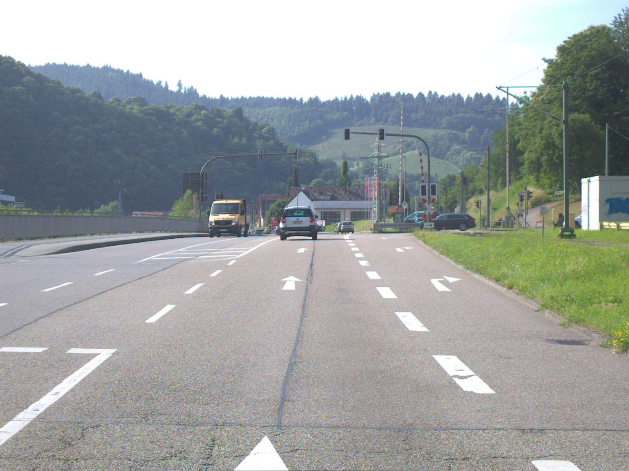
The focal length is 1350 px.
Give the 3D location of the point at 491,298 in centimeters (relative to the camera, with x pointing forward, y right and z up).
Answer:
(2160, 283, -101)

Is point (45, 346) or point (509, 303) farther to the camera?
point (509, 303)

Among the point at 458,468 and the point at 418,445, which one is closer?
the point at 458,468

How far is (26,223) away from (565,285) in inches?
1312

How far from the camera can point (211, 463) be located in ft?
25.5

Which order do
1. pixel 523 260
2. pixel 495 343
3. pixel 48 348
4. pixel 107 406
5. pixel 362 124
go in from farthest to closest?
1. pixel 362 124
2. pixel 523 260
3. pixel 495 343
4. pixel 48 348
5. pixel 107 406

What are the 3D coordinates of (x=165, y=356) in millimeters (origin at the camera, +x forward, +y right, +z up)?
(12910, -1427, -1155)

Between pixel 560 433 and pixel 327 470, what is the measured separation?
2.12m

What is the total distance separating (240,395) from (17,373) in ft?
7.16

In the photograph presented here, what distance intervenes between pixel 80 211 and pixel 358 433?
53932 millimetres

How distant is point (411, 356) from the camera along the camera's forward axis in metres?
13.5

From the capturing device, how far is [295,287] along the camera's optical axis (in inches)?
938

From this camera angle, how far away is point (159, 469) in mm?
7615

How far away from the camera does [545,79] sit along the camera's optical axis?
2557 inches

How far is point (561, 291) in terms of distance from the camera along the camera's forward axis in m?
20.8

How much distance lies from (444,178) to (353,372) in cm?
6751

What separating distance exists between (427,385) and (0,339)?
5.05m

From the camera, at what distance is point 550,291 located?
21.9 m

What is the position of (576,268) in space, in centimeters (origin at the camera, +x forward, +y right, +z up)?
(2303, 446, -56)

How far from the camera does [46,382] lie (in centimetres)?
1095

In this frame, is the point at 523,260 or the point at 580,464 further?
the point at 523,260

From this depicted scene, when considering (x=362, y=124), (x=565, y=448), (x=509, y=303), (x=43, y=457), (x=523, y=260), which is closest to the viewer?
(x=43, y=457)

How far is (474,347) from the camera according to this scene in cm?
1447
